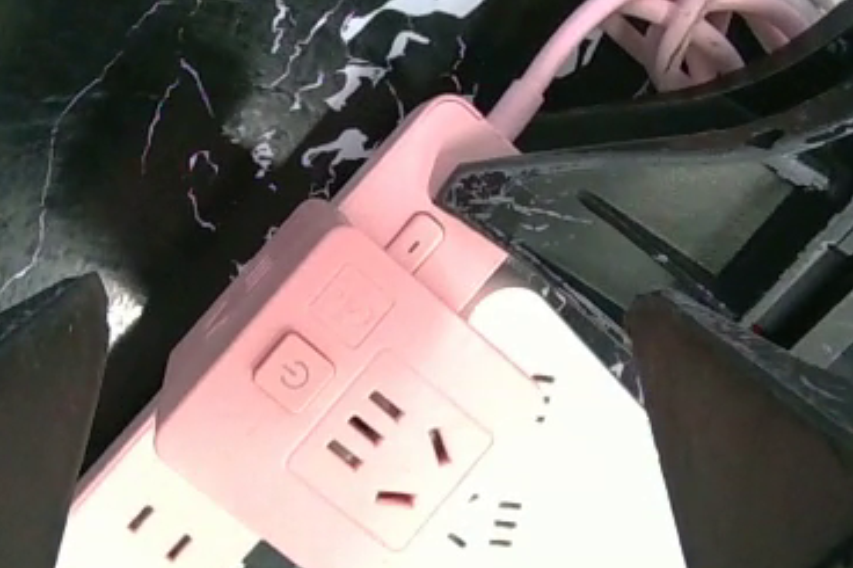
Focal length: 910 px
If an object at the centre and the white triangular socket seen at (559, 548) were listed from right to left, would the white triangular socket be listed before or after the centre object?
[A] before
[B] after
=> [A]
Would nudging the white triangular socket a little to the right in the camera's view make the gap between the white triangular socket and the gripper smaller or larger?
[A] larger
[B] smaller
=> [A]
